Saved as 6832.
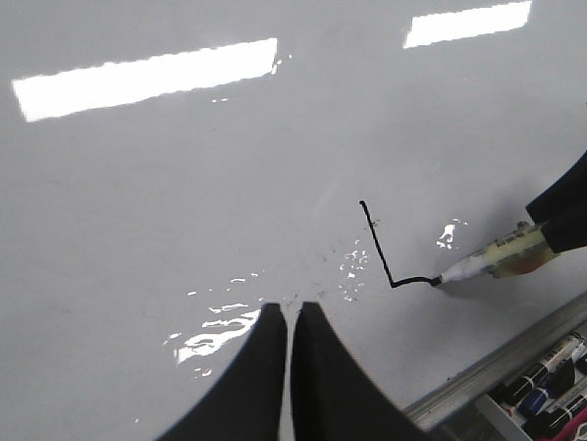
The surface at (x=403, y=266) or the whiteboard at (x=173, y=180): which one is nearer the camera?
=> The whiteboard at (x=173, y=180)
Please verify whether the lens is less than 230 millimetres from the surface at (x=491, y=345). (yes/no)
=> No
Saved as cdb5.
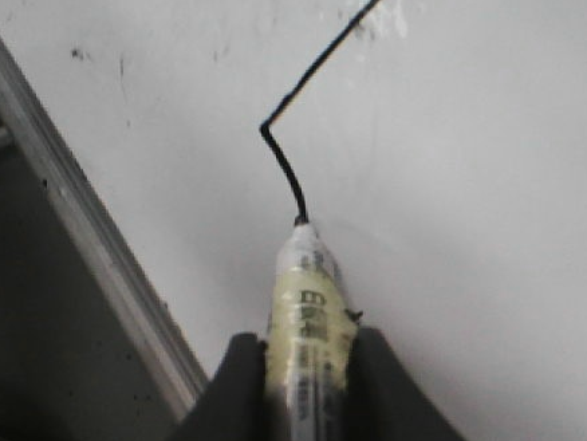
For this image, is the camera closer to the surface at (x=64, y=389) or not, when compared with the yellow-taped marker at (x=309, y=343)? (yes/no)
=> No
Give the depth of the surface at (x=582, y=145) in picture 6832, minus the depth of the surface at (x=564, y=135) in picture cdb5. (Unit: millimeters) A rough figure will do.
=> 284 millimetres
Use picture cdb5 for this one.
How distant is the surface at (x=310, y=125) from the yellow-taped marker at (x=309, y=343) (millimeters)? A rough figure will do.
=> 107 millimetres
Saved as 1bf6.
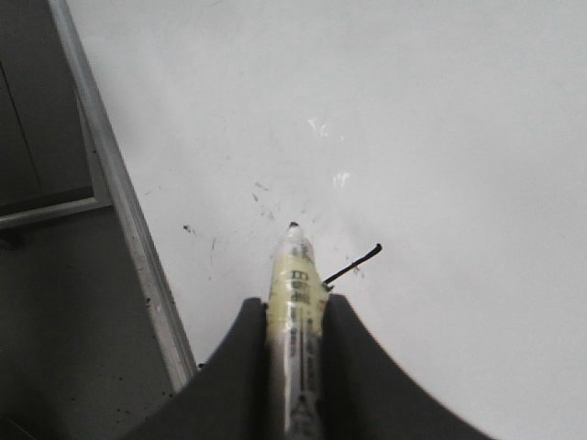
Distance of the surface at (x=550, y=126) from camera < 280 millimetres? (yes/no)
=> Yes
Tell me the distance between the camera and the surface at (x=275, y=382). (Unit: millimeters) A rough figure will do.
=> 91 millimetres
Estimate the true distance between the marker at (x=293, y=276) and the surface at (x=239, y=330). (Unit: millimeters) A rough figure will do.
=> 24 millimetres
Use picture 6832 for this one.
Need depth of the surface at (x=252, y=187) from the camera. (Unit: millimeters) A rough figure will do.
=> 290 millimetres
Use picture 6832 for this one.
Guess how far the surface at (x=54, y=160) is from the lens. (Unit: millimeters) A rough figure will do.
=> 244 millimetres
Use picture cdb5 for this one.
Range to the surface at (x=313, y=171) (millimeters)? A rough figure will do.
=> 202 millimetres
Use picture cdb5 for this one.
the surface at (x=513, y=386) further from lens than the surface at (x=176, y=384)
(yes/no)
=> No
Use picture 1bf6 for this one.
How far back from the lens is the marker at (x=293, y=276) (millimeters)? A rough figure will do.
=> 113 millimetres
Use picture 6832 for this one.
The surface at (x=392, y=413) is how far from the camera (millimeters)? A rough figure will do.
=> 73 millimetres
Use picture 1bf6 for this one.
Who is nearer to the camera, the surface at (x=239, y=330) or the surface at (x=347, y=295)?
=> The surface at (x=239, y=330)
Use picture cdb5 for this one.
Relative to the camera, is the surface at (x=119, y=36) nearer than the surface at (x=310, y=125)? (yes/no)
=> No
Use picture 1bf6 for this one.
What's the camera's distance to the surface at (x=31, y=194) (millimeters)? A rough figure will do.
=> 1213 millimetres
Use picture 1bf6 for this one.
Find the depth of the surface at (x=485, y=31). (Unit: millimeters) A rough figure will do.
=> 236 millimetres
